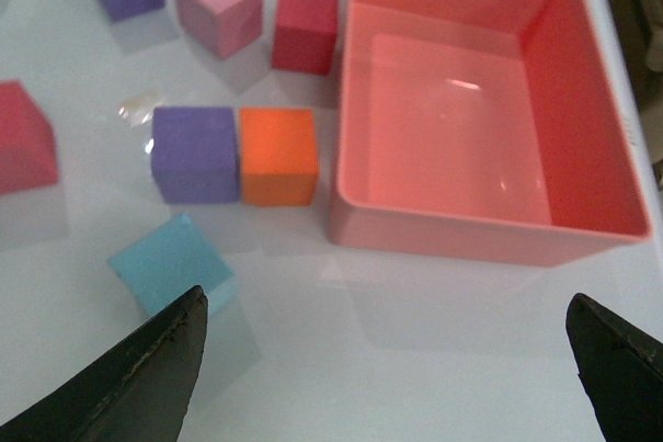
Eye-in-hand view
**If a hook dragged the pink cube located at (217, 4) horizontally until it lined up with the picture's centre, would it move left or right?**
Right.

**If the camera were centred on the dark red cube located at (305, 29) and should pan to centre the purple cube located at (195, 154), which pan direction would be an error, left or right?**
Right.

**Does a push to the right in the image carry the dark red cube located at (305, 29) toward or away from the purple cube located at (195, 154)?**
Away from.

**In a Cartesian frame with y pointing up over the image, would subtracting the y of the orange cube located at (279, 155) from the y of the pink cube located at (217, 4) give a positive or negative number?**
Positive.

